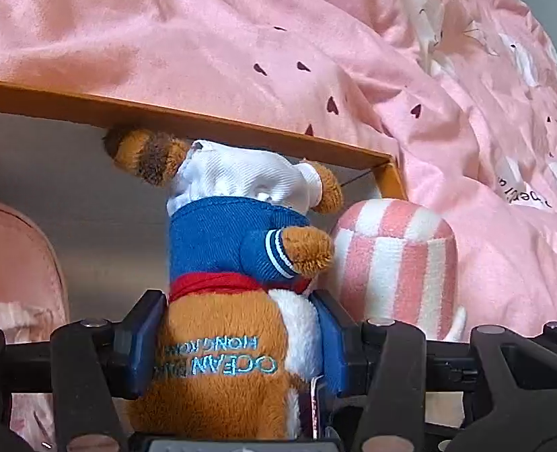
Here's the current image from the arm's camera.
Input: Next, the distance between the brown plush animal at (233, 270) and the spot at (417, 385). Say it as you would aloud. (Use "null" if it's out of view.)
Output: three inches
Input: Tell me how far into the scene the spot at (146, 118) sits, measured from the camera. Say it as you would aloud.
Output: seven inches
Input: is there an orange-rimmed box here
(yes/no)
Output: yes
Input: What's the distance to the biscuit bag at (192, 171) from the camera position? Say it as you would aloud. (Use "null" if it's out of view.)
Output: null
